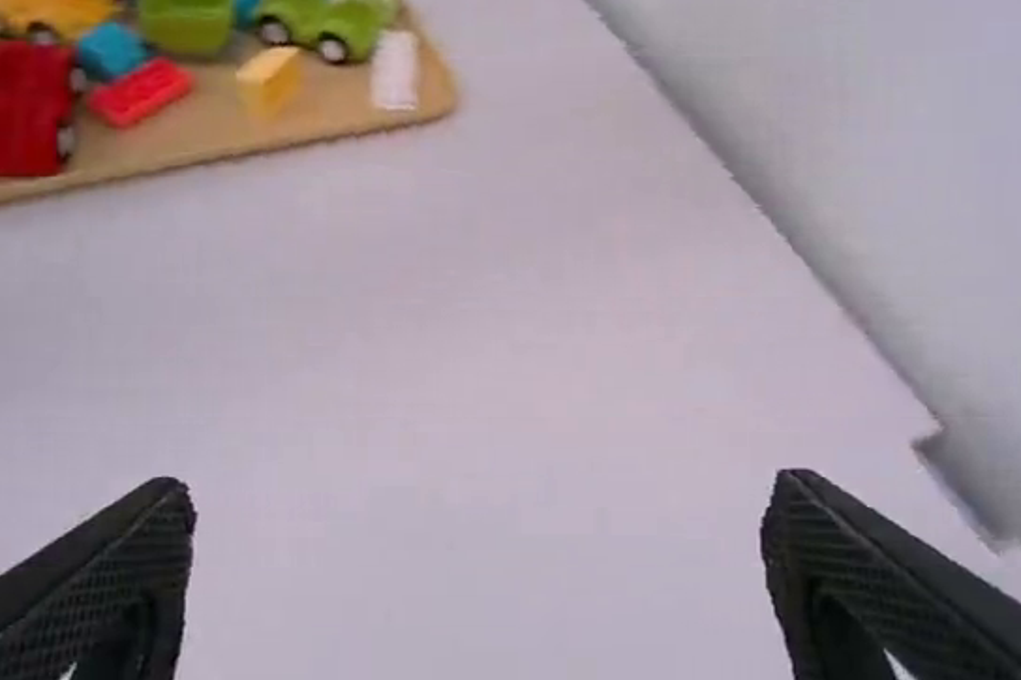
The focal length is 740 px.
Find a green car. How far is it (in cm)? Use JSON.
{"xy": [186, 6], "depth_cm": 55.8}
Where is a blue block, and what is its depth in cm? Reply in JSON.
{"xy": [111, 49], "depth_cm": 50.9}
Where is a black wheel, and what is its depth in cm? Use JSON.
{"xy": [271, 30], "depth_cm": 57.0}
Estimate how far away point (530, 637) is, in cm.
33.1
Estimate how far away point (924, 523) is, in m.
0.397
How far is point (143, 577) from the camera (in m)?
0.081
